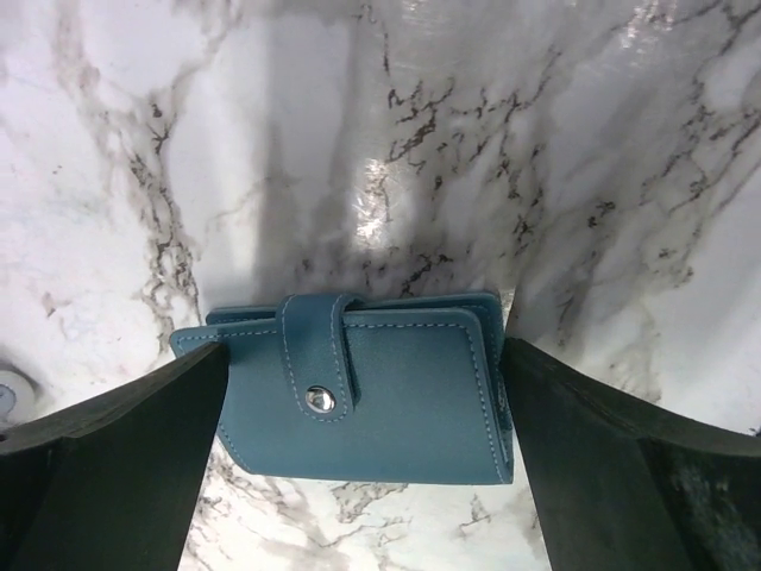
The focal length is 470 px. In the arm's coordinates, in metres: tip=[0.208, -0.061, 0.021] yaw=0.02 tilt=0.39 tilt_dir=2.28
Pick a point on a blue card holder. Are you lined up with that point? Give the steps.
Blue card holder: pixel (354, 389)
Going straight down, the gripper lands at: (364, 349)
Offset right in the image: about 0.001 m
Offset up in the image: about -0.005 m
Image right, in the arm's axes = (cos(yaw), sin(yaw)) = (cos(0.02), sin(0.02)) = (1.000, 0.020)
Image up, in the arm's axes = (-sin(yaw), cos(yaw)) = (-0.020, 1.000)
Move = offset right * image right + offset up * image up = 0.001 * (1.000, 0.020) + (-0.005) * (-0.020, 1.000) = (0.001, -0.005) m
New position = tip + move = (0.208, -0.061) + (0.001, -0.005) = (0.209, -0.066) m
Distance to move = sqrt(0.001^2 + (-0.005)^2) = 0.005 m
Lined up (within 0.02 m)? 0.005 < 0.02, so yes
